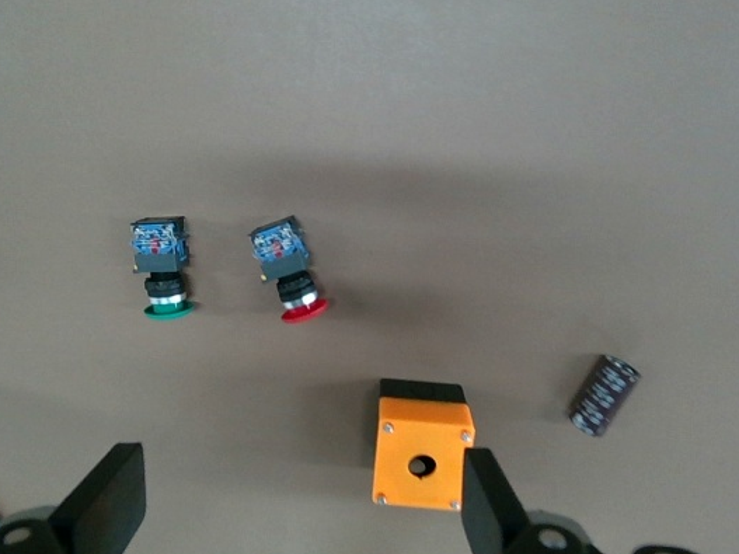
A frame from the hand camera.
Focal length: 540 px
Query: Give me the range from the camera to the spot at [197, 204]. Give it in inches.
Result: 16.6 inches.
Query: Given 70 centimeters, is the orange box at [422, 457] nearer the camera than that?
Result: Yes.
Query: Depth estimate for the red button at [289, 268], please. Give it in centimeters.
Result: 40.7 centimeters.
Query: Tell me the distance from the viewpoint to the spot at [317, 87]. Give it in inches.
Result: 15.4 inches.
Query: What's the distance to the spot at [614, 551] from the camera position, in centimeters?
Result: 52.6 centimeters.
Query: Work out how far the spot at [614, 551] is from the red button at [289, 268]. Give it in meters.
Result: 0.413 meters.
